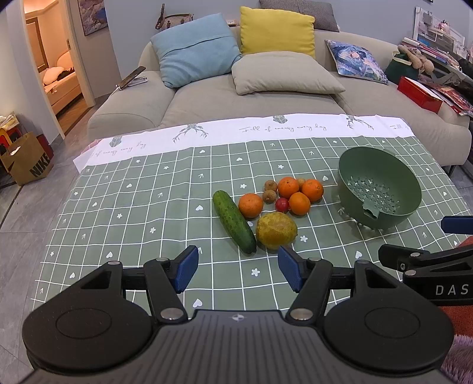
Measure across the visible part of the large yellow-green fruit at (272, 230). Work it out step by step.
Physical span ≈ 6.4 cm
Endpoints: (256, 237), (294, 221)
Apparent span = √((294 - 256)² + (237 - 221)²) = 41 px
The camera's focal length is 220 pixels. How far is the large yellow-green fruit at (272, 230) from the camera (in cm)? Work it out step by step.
Depth = focal length × physical span / apparent span = 220 × 6.4 / 41 = 34.3 cm
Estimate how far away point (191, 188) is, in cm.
47.7
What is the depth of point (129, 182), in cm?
50.8
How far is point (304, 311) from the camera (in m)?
0.06
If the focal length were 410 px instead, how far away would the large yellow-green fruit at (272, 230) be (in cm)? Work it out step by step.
Depth = focal length × physical span / apparent span = 410 × 6.4 / 41 = 64.0 cm
